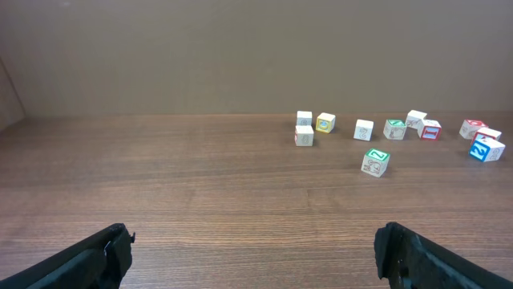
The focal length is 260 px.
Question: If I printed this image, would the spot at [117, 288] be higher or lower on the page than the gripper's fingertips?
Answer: In the image, the spot at [117, 288] appears lower than the gripper's fingertips.

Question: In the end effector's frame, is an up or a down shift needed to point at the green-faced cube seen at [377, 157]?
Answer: To aim directly at the green-faced cube seen at [377, 157], the end effector must shift, in its own frame, down.

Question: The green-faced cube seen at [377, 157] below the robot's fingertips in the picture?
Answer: No.

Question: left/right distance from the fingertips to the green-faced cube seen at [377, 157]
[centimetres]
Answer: The off-center distance of the green-faced cube seen at [377, 157] from the gripper centerline is 18.2 cm to the right.

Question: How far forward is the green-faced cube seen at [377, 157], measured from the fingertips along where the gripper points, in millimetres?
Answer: The green-faced cube seen at [377, 157] lies ahead of the gripper tips, along the gripper axis, by 276 mm.

